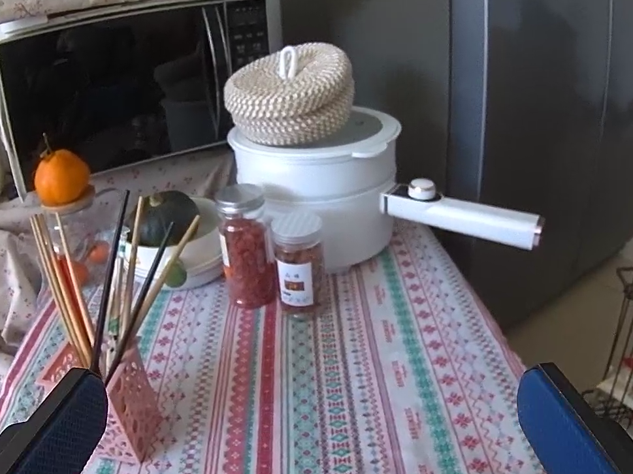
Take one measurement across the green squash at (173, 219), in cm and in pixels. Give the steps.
True size ≈ 7.0 cm
Endpoints: (142, 219), (193, 219)
Apparent size = 193 − 142 = 51 px
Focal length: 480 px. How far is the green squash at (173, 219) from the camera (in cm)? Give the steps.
Distance = focal length × true size / apparent size = 480 × 7.0 / 51 = 65.9 cm
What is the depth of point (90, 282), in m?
0.653
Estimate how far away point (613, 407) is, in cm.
46.1
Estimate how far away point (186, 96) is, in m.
0.761
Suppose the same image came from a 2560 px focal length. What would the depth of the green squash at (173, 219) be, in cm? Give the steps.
Distance = focal length × true size / apparent size = 2560 × 7.0 / 51 = 351.4 cm
